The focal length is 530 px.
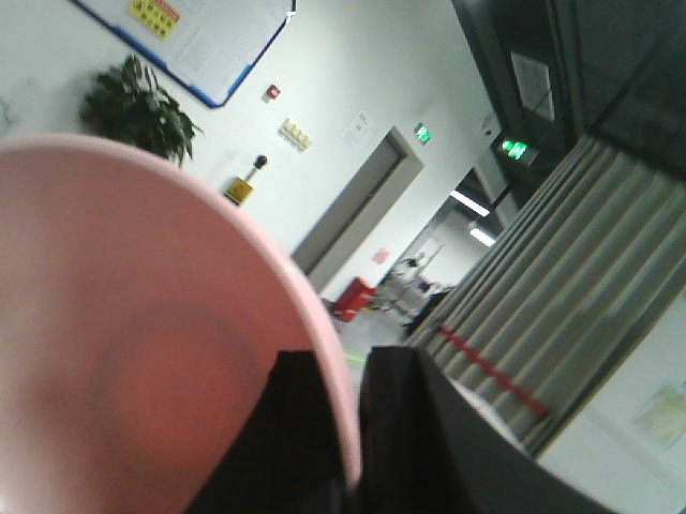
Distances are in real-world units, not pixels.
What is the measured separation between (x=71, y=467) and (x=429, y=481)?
0.12 meters

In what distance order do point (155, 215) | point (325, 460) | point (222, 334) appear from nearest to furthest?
point (325, 460), point (155, 215), point (222, 334)

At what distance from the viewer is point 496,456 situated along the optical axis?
7.6 cm

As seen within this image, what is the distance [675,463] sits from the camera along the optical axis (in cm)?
256.4

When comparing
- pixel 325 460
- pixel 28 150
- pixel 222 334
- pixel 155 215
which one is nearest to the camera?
pixel 325 460

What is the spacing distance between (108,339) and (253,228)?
0.265 ft

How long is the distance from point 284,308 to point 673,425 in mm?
3129

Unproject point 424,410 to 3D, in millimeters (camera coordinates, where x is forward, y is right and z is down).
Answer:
(93, 15, 29)

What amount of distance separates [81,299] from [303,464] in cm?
9.6

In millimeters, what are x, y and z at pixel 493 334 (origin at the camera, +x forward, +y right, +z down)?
(4037, 1173, 686)

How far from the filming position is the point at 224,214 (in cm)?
10.4

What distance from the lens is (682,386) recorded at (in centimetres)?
267.8

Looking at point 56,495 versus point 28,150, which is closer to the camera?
point 28,150

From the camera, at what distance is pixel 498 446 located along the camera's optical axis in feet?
0.26

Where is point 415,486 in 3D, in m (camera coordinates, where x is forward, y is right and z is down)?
(0.079, 0.011, 0.036)

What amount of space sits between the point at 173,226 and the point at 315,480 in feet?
0.25

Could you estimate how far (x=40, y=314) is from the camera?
14.6 centimetres

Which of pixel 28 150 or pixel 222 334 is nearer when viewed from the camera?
pixel 28 150

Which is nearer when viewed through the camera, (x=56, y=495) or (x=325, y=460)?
(x=325, y=460)

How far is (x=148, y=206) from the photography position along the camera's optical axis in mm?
128

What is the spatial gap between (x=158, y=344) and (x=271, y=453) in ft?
0.28

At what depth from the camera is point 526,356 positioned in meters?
3.87

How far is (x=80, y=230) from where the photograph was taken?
0.13 meters
